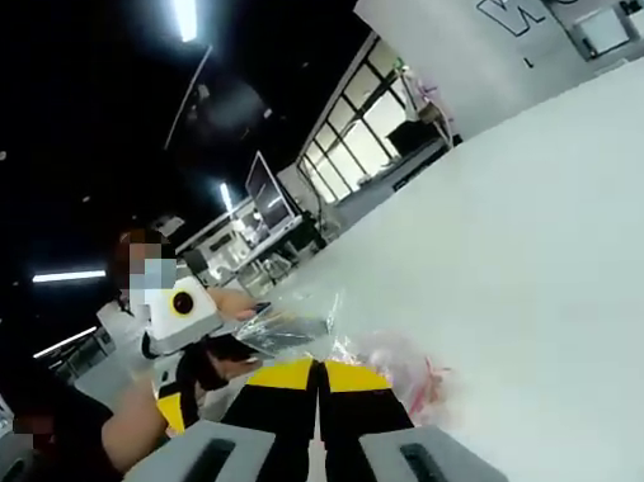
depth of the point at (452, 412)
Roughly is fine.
About 11cm.
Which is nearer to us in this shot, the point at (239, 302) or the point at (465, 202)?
The point at (465, 202).
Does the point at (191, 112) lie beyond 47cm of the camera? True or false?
True.
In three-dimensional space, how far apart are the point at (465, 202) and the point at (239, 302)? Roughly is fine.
About 60cm.
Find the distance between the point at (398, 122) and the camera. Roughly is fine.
About 370cm.
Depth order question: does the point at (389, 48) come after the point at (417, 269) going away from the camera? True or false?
True.
